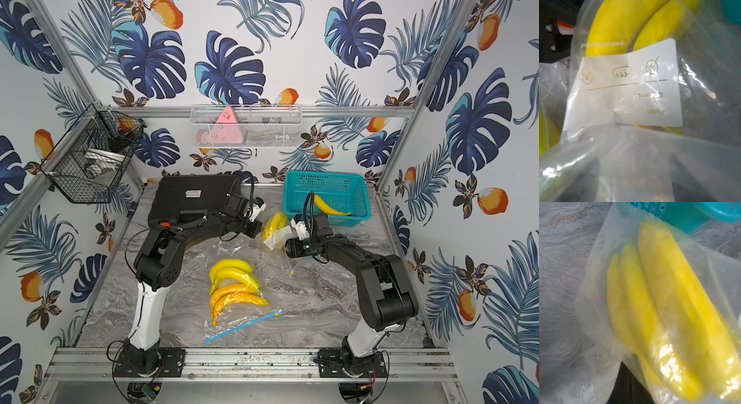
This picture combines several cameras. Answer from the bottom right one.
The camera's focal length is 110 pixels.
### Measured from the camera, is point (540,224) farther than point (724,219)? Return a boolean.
True

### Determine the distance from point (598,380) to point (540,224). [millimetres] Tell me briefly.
193 mm or so.

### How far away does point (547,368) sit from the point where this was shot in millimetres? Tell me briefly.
Close to 109 mm.

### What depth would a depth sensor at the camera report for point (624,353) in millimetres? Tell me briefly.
It's 92 mm away.

